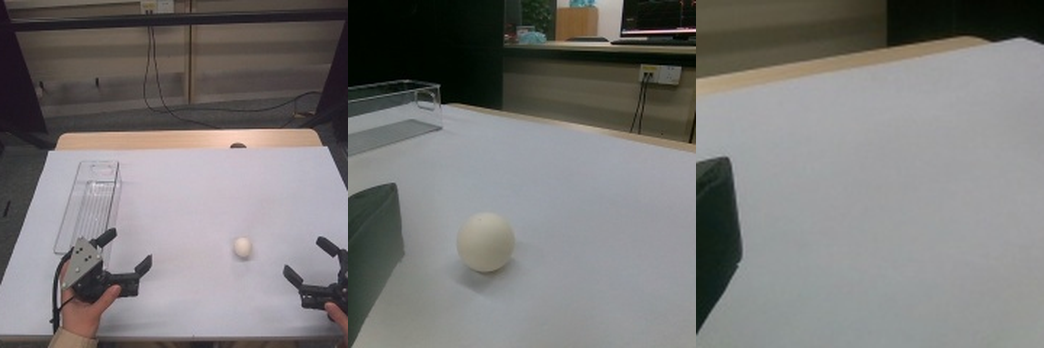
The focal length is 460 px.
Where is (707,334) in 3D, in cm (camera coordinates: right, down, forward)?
(-7.1, 7.1, 21.5)

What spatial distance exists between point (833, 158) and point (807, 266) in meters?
0.11

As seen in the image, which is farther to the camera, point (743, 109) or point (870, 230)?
point (743, 109)

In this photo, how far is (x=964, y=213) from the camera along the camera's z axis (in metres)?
0.29

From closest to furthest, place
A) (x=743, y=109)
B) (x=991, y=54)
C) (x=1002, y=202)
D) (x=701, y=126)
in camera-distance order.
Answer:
(x=1002, y=202)
(x=701, y=126)
(x=743, y=109)
(x=991, y=54)

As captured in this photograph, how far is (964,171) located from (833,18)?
1.56m

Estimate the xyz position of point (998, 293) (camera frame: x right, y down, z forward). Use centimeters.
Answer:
(6.7, 6.2, 23.6)

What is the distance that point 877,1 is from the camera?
184.2cm

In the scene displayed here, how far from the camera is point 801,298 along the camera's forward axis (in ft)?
0.77

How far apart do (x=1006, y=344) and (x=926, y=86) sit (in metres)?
0.32

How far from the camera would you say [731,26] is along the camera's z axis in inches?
61.80

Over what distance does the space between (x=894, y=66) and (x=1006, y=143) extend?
19.7 cm

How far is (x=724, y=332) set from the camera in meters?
0.22

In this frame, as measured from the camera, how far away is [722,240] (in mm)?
87

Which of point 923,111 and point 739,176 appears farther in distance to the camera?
point 923,111

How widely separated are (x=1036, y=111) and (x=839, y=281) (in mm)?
283

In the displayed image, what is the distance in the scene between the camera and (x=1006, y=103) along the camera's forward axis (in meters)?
0.45

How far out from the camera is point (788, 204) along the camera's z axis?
0.30 m

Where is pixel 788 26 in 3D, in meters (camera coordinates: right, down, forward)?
(-0.294, -0.540, 1.681)

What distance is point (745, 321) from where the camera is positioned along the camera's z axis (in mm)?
222

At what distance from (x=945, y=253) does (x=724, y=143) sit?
194 millimetres

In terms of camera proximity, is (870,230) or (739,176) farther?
(739,176)

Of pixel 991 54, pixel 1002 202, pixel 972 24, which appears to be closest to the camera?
pixel 1002 202
